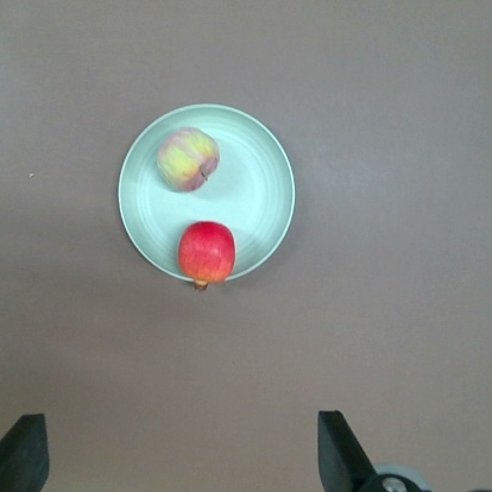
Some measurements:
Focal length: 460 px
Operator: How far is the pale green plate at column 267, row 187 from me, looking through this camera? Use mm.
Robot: 600
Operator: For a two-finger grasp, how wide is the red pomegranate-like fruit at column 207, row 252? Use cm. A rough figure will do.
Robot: 7
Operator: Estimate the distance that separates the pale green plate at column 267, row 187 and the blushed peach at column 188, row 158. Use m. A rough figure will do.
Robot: 0.12
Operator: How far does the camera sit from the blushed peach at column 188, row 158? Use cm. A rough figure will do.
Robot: 54
